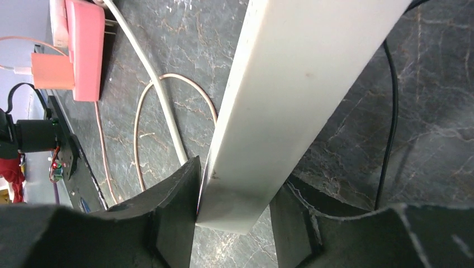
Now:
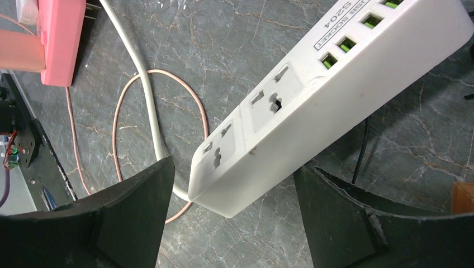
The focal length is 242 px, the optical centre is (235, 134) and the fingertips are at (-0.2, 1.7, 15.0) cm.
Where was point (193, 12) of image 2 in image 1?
[198, 10]
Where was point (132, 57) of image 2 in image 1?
[145, 65]
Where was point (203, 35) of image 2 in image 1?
[210, 32]
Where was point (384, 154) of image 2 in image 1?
[422, 141]
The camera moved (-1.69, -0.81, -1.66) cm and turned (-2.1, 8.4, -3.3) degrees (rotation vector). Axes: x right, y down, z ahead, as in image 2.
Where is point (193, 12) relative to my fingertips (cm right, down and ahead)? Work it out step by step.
Same point in image 1: (198, 10)
Lens distortion: small
With the camera's turn undone = (198, 10) rotated by (2.1, -8.4, 3.3) degrees = (167, -9)
Disparity in x = 167 - 193 = -26 px
Pixels from centre = 167 - 235 = -68 px
Depth = (focal length * move right - pixels from centre * move ahead) / disparity = (242 * (-1.69) - (-68) * (-1.66)) / (-26) = (-408.98 - 112.88) / (-26) = -521.86 / (-26) = 20.1 cm
Right of the camera = (x - centre x) * depth / focal length = (193 - 235) * 20.1 / 242 = -3.5 cm
Down from the camera = (y - centre y) * depth / focal length = (12 - 134) * 20.1 / 242 = -10.1 cm
Offset = (right, down, depth) - fingertips = (-3.5, -10.1, 20.1) - (-0.2, 1.7, 15.0) = (-3.3, -11.8, 5.1) cm
Would closing now pinch that exact spot? no
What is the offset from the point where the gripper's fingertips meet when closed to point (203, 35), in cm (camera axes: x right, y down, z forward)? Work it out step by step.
Same point in image 1: (210, 32)
Lens distortion: small
With the camera's turn undone = (210, 32) rotated by (2.1, -8.4, 3.3) degrees = (179, 16)
Disparity in x = 179 - 203 = -24 px
Pixels from centre = 179 - 235 = -56 px
Depth = (focal length * move right - pixels from centre * move ahead) / disparity = (242 * (-1.69) - (-56) * (-1.66)) / (-24) = (-408.98 - 92.96) / (-24) = -501.94 / (-24) = 20.9 cm
Right of the camera = (x - centre x) * depth / focal length = (203 - 235) * 20.9 / 242 = -2.8 cm
Down from the camera = (y - centre y) * depth / focal length = (35 - 134) * 20.9 / 242 = -8.5 cm
Offset = (right, down, depth) - fingertips = (-2.8, -8.5, 20.9) - (-0.2, 1.7, 15.0) = (-2.6, -10.2, 5.9) cm
Would closing now pinch that exact spot? no
